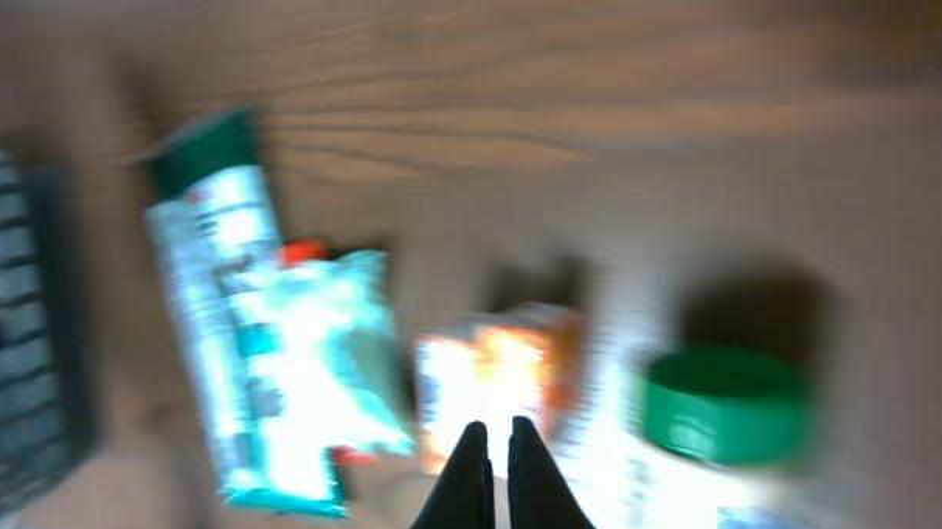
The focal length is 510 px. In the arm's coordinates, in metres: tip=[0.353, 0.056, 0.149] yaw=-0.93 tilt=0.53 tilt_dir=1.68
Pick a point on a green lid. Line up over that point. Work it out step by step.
Green lid: pixel (727, 394)
Spot straight below the gripper: (644, 302)
Gap right in the picture ~ 0.039 m
Gap up in the picture ~ -0.018 m
Picture right, in the arm's axes = (cos(yaw), sin(yaw)) = (cos(-0.93), sin(-0.93)) = (0.598, -0.802)
Picture up, in the arm's axes = (-sin(yaw), cos(yaw)) = (0.802, 0.598)
Move = gap right * picture right + gap up * picture up = 0.039 * (0.598, -0.802) + (-0.018) * (0.802, 0.598) = (0.009, -0.042) m
New position = tip + move = (0.353, 0.056) + (0.009, -0.042) = (0.362, 0.014) m
Distance to move = sqrt(0.009**2 + (-0.042)**2) = 0.043 m
Lined up before moving (within 0.02 m)? 0.043 >= 0.02, so no
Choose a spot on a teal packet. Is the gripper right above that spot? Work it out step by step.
Teal packet: pixel (211, 219)
Spot straight below the gripper: (644, 302)
Gap right in the picture ~ -0.294 m
Gap up in the picture ~ 0.029 m
Picture right, in the arm's axes = (cos(yaw), sin(yaw)) = (cos(-0.93), sin(-0.93)) = (0.598, -0.802)
Picture up, in the arm's axes = (-sin(yaw), cos(yaw)) = (0.802, 0.598)
Move = gap right * picture right + gap up * picture up = -0.294 * (0.598, -0.802) + 0.029 * (0.802, 0.598) = (-0.153, 0.253) m
New position = tip + move = (0.353, 0.056) + (-0.153, 0.253) = (0.200, 0.309) m
Distance to move = sqrt((-0.153)**2 + 0.253**2) = 0.296 m
Lined up (within 0.02 m)? 0.296 >= 0.02, so no
